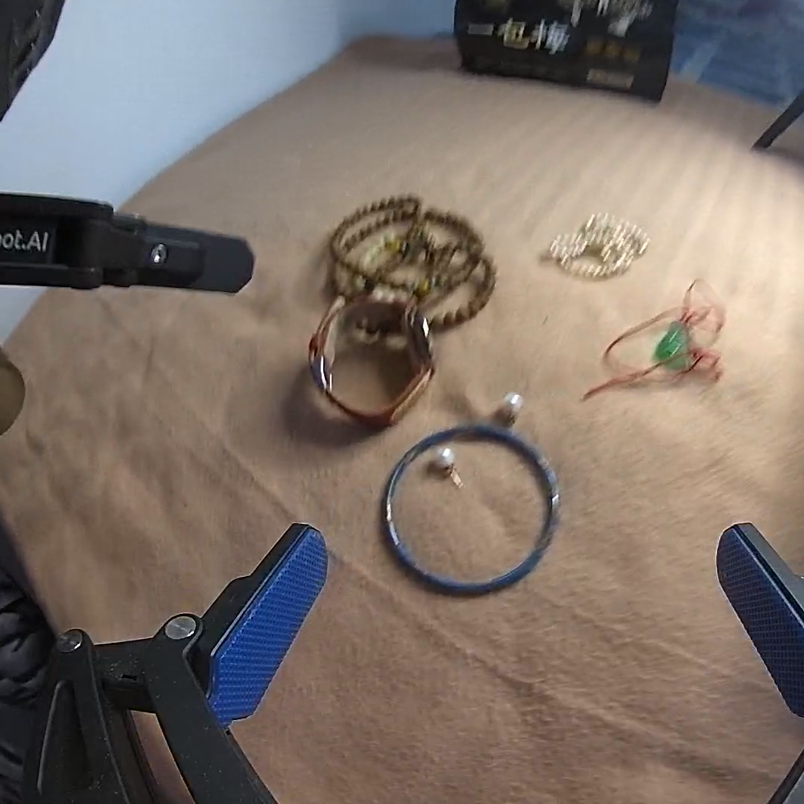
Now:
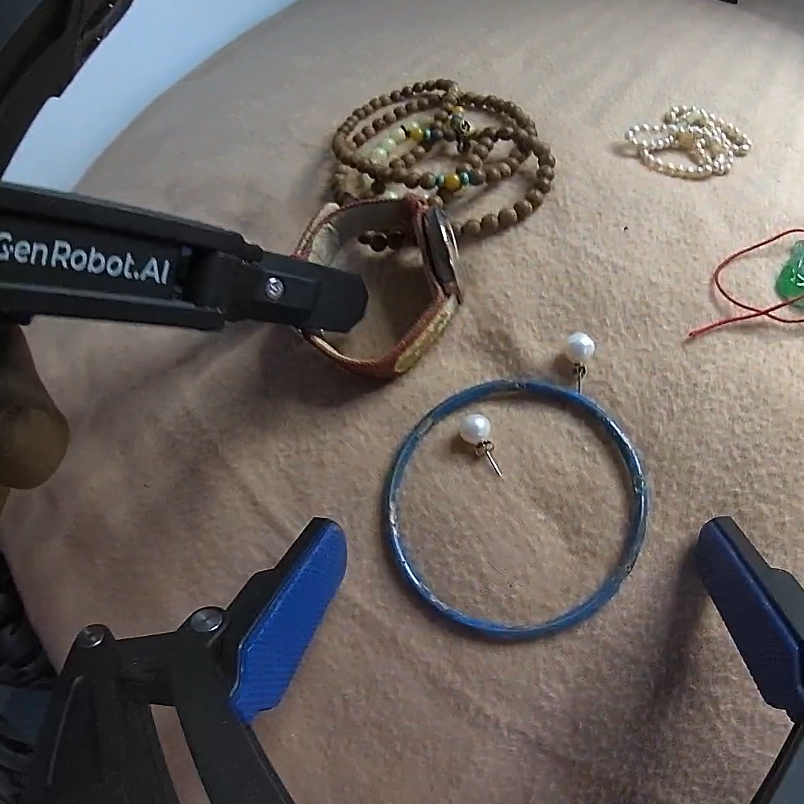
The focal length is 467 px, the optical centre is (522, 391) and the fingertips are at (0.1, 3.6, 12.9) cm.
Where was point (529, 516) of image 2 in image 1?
[480, 512]
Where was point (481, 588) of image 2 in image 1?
[450, 559]
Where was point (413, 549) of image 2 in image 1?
[404, 535]
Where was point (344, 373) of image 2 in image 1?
[352, 422]
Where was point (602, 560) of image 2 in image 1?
[529, 538]
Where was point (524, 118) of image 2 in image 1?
[474, 233]
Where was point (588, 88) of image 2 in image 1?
[524, 202]
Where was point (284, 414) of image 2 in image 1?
[305, 451]
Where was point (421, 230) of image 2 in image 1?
[406, 325]
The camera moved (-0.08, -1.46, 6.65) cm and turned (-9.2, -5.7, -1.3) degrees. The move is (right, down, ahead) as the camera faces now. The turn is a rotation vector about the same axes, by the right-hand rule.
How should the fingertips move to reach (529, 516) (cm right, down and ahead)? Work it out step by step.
Match in image 1: (480, 512)
Lens distortion: small
With the camera's turn undone = (480, 512) rotated by (9.2, 5.7, 1.3) degrees = (525, 434)
Parallax in y = 434 − 516 = -82 px
Pixels from centre = 434 − 391 = 43 px
Depth = (focal length × move down − pixels from centre × move ahead) ÷ parallax = (467 × (-1.46) − 43 × 6.65) ÷ (-82) = (-681.82 − 285.95) ÷ (-82) = -967.77 ÷ (-82) = 11.8 cm
Right of the camera = (x − centre x) × depth ÷ focal length = (529 − 522) × 11.8 ÷ 467 = 0.2 cm
Down from the camera = (y − centre y) × depth ÷ focal length = (516 − 391) × 11.8 ÷ 467 = 3.2 cm
From the fingertips = (right, down, depth) − fingertips = (0.2, 3.2, 11.8) − (0.1, 3.6, 12.9) = (0.1, -0.4, -1.1) cm
Would closing now pinch that exact spot? yes
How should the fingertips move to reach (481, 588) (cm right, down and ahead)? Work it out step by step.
Match in image 1: (450, 559)
Lens distortion: small
With the camera's turn undone = (450, 559) rotated by (9.2, 5.7, 1.3) degrees = (496, 476)
Parallax in y = 476 − 588 = -112 px
Pixels from centre = 476 − 391 = 85 px
Depth = (focal length × move down − pixels from centre × move ahead) ÷ parallax = (467 × (-1.46) − 85 × 6.65) ÷ (-112) = (-681.82 − 565.25) ÷ (-112) = -1247.07 ÷ (-112) = 11.1 cm
Right of the camera ≈ -1.0 cm
Down from the camera ≈ 5.0 cm
From the fingertips = (right, down, depth) − fingertips = (-1.0, 5.0, 11.1) − (0.1, 3.6, 12.9) = (-1.1, 1.4, -1.8) cm
Would closing now pinch that exact spot? yes
